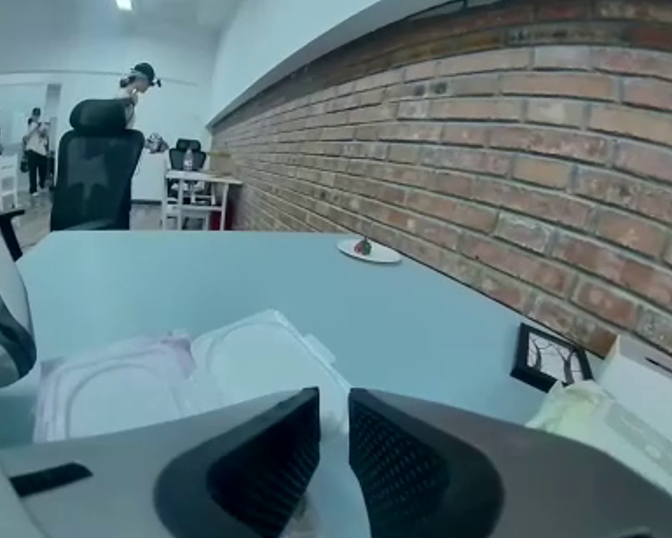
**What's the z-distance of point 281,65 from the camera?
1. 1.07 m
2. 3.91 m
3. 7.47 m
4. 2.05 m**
1.

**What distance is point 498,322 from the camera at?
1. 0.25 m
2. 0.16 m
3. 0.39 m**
3.

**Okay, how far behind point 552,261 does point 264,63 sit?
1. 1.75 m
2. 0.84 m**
2.

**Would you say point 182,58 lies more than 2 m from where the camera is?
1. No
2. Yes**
2.

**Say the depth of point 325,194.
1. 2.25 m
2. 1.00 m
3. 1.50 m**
2.

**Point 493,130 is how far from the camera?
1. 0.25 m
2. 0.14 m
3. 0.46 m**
3.

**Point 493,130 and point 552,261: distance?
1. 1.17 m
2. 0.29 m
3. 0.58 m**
2.

